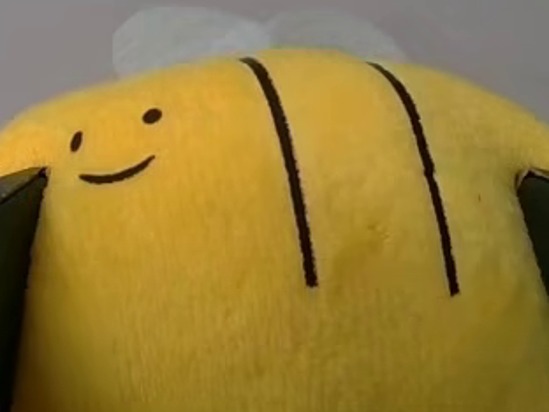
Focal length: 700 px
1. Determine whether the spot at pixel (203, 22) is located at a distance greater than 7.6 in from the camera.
no
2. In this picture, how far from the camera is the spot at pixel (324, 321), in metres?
I'd estimate 0.083 m.
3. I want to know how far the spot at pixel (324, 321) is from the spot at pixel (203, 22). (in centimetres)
8.4 cm
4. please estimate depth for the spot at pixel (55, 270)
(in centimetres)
It's about 8.6 cm away.
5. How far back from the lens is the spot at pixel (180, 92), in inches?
Its depth is about 3.9 in.
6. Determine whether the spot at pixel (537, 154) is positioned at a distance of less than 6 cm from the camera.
no
